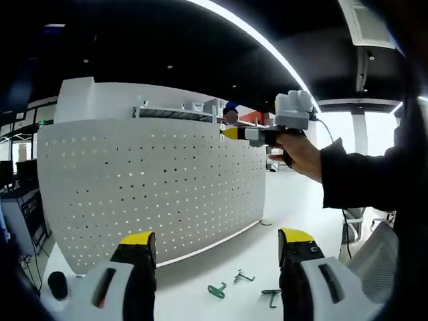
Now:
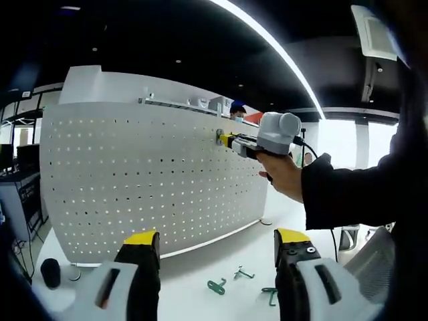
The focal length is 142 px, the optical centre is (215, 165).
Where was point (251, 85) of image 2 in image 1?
[244, 85]
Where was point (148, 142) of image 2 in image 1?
[139, 156]
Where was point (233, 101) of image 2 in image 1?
[227, 102]
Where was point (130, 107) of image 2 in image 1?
[119, 122]
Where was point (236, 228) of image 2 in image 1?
[235, 231]
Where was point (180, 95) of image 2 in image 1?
[174, 101]
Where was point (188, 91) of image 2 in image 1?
[181, 95]
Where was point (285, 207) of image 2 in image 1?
[285, 206]
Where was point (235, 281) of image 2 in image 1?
[234, 284]
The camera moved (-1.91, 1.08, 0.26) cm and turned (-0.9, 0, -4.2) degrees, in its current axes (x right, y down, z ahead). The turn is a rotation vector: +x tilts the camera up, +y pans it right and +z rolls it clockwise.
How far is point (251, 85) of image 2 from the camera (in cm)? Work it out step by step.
Same point in image 1: (244, 85)
Lens distortion: too large to triangulate
Estimated depth ~ 316.2 cm
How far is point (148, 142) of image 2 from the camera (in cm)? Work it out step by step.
Same point in image 1: (139, 156)
Lens distortion: too large to triangulate
Estimated depth ~ 26.1 cm
